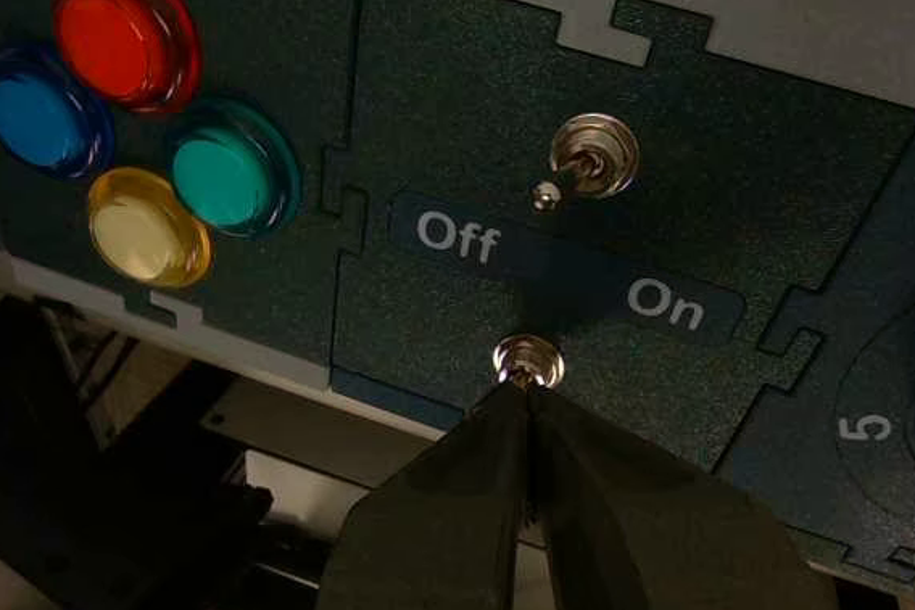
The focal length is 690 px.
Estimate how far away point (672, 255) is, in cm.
13.9
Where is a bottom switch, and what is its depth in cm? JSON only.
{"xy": [527, 362], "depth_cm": 16.0}
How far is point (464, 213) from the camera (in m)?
0.147
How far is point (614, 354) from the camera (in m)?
0.156
